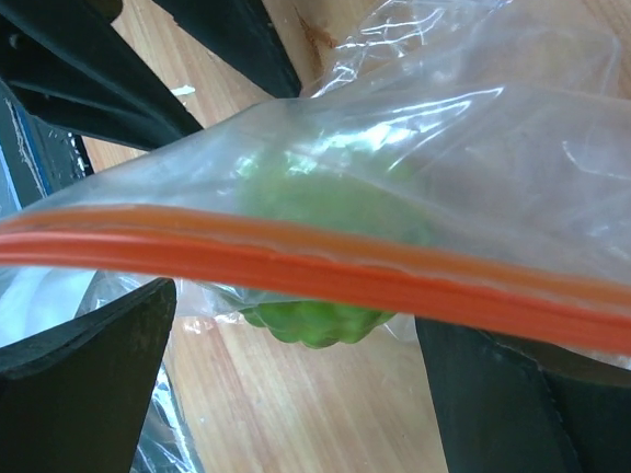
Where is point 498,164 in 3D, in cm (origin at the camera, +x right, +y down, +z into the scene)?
(6.2, -2.4, 14.4)

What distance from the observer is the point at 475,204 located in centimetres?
14.8

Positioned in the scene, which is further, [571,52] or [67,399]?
[571,52]

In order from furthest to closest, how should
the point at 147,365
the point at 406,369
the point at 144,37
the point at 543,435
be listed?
the point at 144,37
the point at 406,369
the point at 147,365
the point at 543,435

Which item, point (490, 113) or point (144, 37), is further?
point (144, 37)

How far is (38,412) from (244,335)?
16.1 centimetres

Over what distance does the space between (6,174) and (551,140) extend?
1.479 feet

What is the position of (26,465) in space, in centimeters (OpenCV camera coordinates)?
(-5.0, 4.0, 7.4)

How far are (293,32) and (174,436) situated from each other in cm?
26.6

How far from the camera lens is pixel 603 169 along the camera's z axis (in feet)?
0.42

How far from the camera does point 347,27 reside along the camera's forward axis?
17.3 centimetres

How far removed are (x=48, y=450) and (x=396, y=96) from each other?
0.15 m

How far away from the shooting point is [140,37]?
0.25 m

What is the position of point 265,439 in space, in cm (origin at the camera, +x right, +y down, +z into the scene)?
(-2.8, 11.3, 23.7)

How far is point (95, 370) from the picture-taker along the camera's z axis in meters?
0.10

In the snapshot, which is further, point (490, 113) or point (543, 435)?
point (490, 113)

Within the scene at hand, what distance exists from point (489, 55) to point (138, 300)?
0.449 ft

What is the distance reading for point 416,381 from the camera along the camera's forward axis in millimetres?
177

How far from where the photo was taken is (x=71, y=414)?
86 millimetres

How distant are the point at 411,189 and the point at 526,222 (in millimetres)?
40

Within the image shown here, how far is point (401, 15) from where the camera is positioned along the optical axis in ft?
0.52

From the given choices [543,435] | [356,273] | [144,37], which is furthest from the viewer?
[144,37]

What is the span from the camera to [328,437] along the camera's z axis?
210mm
